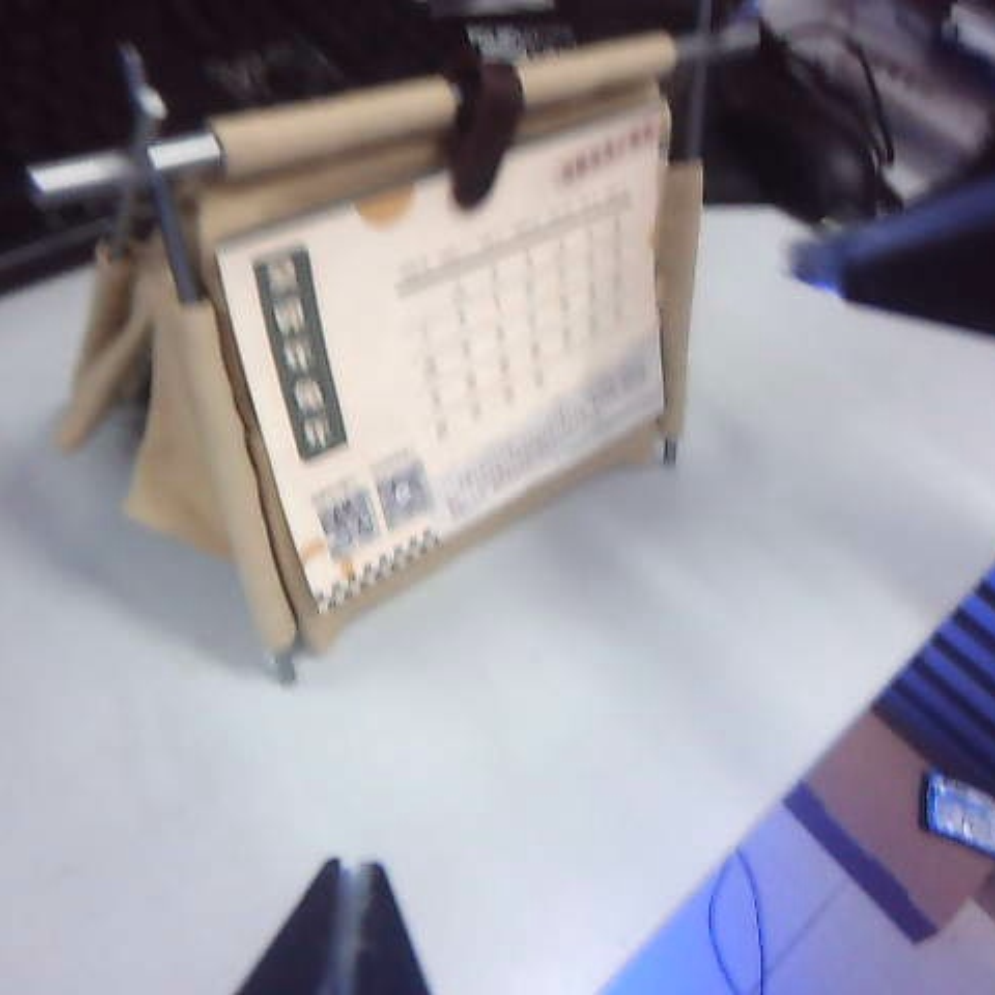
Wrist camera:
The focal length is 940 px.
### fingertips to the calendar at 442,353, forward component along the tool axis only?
20.5 cm.

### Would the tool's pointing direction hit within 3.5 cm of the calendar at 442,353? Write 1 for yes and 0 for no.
1

